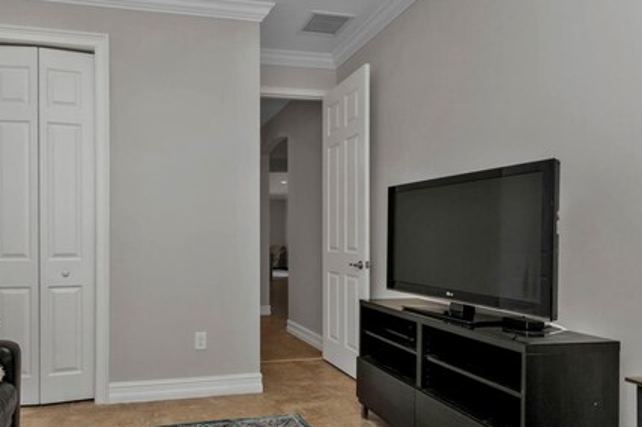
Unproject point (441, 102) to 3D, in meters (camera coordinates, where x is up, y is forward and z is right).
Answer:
(0.65, 3.13, 0.70)

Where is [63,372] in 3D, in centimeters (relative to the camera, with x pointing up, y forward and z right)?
(-106, 310, -173)

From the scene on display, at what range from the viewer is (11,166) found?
3064mm

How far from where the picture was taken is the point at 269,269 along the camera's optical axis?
7863mm

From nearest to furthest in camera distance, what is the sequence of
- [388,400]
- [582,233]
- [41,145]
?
1. [582,233]
2. [388,400]
3. [41,145]

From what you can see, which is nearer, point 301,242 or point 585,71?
point 585,71

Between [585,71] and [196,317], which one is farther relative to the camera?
[196,317]

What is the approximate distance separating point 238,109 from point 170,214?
896mm

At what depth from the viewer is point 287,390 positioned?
3.52 m

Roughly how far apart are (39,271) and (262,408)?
172 centimetres

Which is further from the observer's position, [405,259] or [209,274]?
[209,274]

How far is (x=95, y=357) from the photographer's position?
3.15 metres

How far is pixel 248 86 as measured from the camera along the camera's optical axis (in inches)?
142

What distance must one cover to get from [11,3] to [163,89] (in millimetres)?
1066

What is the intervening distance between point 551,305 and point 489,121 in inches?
46.3

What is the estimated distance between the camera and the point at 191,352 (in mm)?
3348

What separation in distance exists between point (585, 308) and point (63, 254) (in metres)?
2.97

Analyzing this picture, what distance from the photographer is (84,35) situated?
3.23 m

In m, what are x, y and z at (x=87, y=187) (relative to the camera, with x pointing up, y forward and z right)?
(0.18, 3.21, -1.57)

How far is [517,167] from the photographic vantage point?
2054 mm

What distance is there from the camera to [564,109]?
2277 mm

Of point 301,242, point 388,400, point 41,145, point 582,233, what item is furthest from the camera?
point 301,242

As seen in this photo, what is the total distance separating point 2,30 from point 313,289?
138 inches
